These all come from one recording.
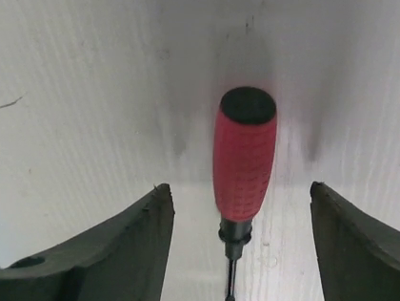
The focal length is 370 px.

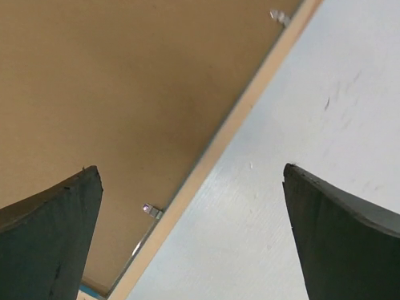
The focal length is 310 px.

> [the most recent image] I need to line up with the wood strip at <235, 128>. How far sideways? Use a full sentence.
To line the gripper up with the wood strip at <235, 128>, it needs to move 3.9 cm right.
